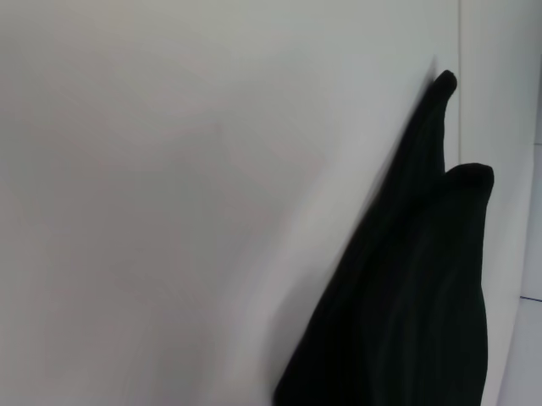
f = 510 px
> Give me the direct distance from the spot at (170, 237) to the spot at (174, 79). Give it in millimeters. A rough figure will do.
35 millimetres
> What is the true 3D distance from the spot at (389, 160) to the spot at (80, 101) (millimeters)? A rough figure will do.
184 millimetres
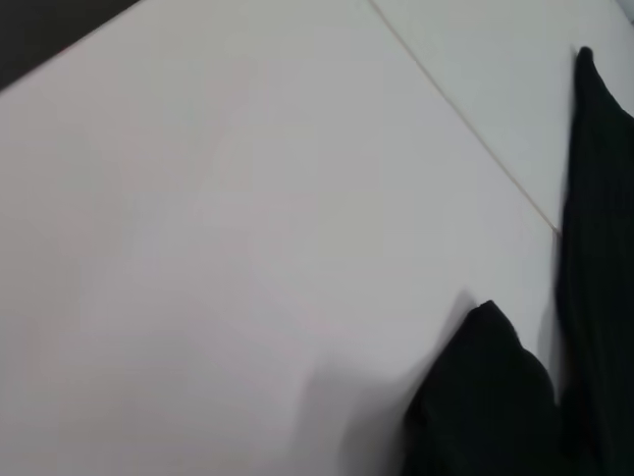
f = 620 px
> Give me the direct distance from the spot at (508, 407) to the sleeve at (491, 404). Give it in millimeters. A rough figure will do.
13 millimetres
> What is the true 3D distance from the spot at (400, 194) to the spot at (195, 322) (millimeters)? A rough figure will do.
140 millimetres
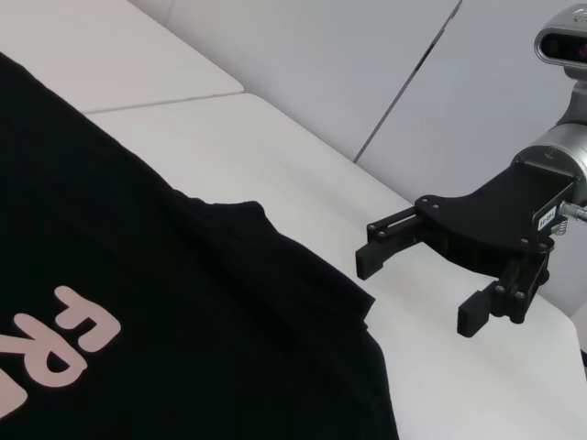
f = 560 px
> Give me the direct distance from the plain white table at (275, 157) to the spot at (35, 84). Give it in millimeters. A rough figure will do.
286 millimetres
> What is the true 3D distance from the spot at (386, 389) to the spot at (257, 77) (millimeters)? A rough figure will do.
586 millimetres
